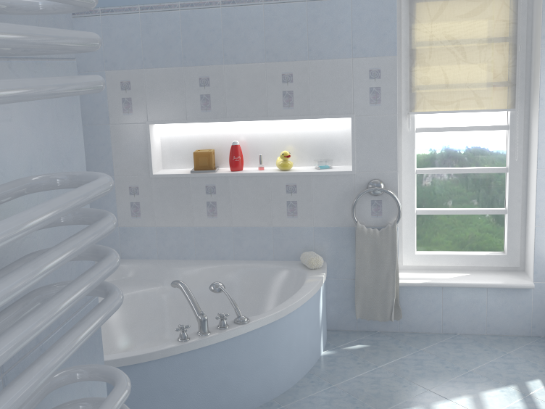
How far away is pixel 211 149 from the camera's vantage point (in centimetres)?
409

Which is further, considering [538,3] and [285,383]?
[538,3]

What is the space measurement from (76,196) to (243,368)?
2667 millimetres

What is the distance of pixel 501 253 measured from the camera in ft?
13.2

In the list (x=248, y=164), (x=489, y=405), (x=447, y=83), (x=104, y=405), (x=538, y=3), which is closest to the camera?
(x=104, y=405)

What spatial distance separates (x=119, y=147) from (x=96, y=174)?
3482 mm

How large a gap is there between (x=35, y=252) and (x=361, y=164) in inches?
129

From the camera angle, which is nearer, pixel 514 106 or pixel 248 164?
pixel 514 106

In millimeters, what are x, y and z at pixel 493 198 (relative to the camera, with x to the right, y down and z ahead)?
(1337, -39, 3964)

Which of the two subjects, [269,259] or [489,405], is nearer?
[489,405]

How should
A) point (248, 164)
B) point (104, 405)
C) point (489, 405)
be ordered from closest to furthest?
point (104, 405)
point (489, 405)
point (248, 164)

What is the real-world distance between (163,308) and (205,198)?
72cm

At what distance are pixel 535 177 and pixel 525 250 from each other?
520 mm

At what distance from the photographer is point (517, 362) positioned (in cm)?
358

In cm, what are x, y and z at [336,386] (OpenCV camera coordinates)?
(33, 94, 338)

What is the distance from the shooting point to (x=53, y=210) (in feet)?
1.68

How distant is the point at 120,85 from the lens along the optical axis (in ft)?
12.9

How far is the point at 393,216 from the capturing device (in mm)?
3870

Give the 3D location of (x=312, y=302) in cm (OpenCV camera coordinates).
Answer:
(22, 53, 355)

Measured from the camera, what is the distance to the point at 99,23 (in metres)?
3.87

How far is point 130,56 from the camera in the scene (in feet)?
12.8

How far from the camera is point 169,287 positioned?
3906 millimetres

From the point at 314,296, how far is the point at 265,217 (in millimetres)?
653
